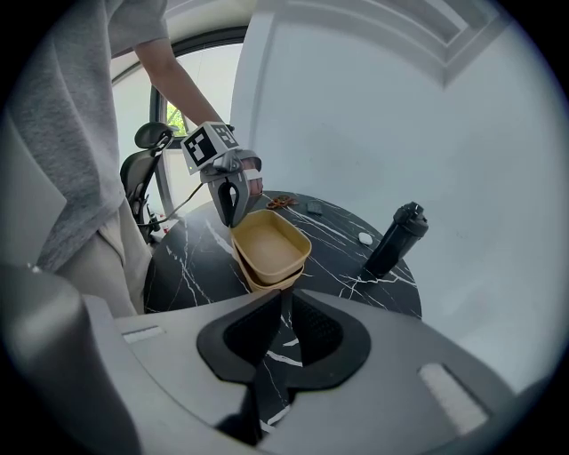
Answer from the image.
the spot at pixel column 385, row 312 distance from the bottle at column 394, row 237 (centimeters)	29.4
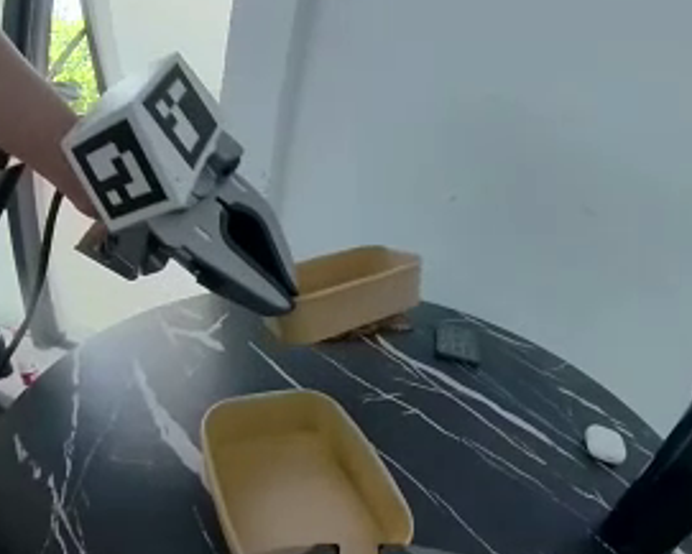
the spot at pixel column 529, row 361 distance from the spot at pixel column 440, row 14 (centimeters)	56.1
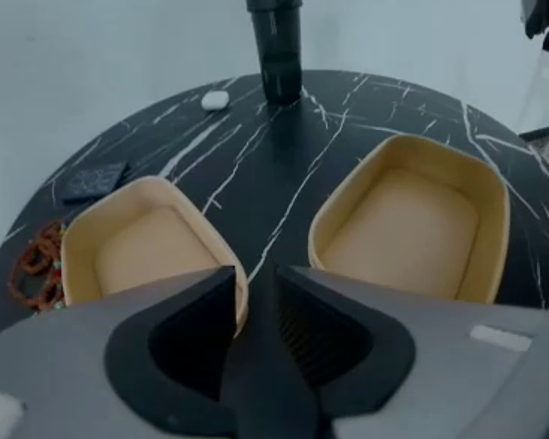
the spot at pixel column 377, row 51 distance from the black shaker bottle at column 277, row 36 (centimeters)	53.7
